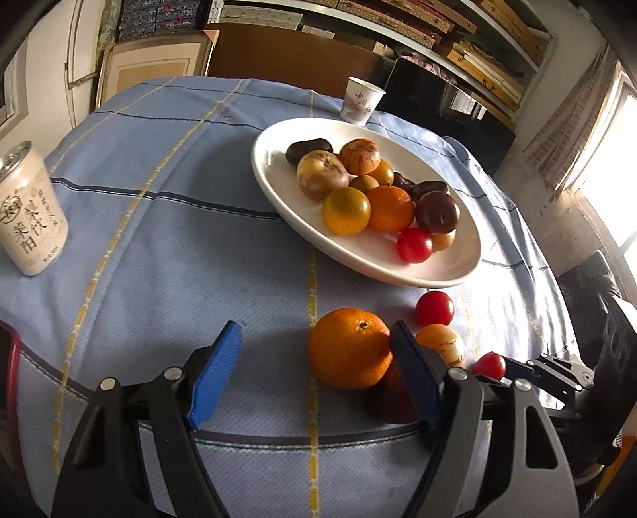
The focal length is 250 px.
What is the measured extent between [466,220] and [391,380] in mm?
223

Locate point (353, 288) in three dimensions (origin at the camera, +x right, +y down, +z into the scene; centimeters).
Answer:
(2.8, 1.9, 18.0)

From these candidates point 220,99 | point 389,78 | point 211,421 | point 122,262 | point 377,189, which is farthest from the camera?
point 389,78

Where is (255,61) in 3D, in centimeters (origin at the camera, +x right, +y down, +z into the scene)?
(-28.3, -95.2, 84.8)

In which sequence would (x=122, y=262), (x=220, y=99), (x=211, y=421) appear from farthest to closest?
1. (x=220, y=99)
2. (x=122, y=262)
3. (x=211, y=421)

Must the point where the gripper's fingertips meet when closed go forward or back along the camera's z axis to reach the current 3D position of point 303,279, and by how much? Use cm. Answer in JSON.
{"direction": "forward", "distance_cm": 4.1}

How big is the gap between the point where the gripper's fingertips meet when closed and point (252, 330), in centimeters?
3.9

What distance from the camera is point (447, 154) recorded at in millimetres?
499

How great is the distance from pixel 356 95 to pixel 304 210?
30.9 cm

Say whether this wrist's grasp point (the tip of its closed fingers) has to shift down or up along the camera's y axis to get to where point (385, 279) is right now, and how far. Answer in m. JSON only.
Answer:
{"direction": "up", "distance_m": 0.023}

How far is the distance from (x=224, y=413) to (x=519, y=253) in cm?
44.1

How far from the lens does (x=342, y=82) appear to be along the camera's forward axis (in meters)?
0.971

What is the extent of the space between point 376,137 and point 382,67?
3.357ft

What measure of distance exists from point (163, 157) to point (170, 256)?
13.3 centimetres

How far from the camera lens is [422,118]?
3.400 ft

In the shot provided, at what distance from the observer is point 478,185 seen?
16.00 inches

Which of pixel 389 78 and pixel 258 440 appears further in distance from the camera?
pixel 389 78

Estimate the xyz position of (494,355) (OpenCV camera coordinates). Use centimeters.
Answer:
(14.9, 7.7, 15.2)

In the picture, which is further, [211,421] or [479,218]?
[479,218]

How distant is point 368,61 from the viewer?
880 mm

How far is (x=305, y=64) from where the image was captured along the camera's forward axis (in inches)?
34.99

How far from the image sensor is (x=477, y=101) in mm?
922

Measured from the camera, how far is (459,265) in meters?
0.203

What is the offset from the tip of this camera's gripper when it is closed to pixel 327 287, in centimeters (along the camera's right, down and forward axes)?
(0.9, -1.7, 4.3)

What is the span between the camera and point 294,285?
16.7cm

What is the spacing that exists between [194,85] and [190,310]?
1.554ft

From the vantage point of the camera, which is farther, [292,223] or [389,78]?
[389,78]
